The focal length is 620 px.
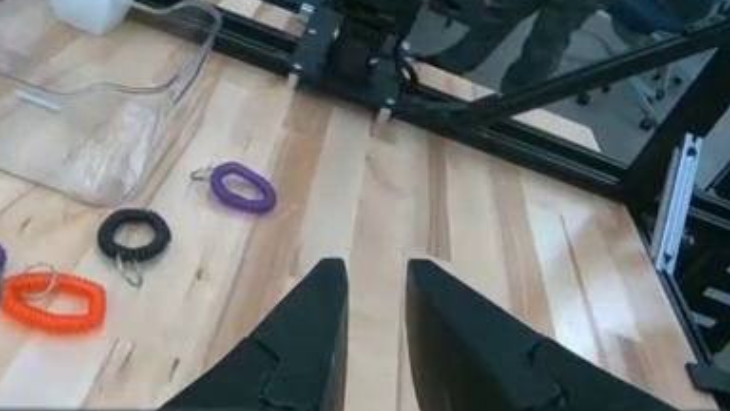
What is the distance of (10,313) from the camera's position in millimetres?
347

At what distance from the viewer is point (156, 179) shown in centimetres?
48.3

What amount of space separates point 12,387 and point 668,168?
676 mm

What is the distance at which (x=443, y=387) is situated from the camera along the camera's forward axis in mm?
85

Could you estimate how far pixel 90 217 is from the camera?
1.400 ft

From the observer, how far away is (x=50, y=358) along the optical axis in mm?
338

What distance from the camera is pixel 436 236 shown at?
0.564 metres

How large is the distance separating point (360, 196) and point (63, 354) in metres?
0.295

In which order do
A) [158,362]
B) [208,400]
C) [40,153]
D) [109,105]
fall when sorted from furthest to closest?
1. [109,105]
2. [40,153]
3. [158,362]
4. [208,400]

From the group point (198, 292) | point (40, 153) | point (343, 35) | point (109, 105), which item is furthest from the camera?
point (343, 35)

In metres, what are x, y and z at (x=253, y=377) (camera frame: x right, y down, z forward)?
(-0.012, 0.018, 0.065)

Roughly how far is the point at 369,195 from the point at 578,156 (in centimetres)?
32.0

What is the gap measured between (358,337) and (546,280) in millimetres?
220

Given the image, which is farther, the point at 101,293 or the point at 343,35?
the point at 343,35

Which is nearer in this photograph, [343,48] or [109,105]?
[109,105]

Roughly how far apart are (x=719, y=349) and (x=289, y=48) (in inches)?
26.71

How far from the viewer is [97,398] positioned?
332 millimetres

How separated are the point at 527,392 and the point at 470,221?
0.547 m

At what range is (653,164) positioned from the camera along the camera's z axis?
0.721 meters

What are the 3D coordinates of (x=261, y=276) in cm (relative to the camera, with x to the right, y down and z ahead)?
(-7.6, 5.2, 44.6)

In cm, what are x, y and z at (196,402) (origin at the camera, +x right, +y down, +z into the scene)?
(-1.7, 1.9, 6.0)

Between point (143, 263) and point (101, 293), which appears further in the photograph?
point (143, 263)

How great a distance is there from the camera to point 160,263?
0.420 metres
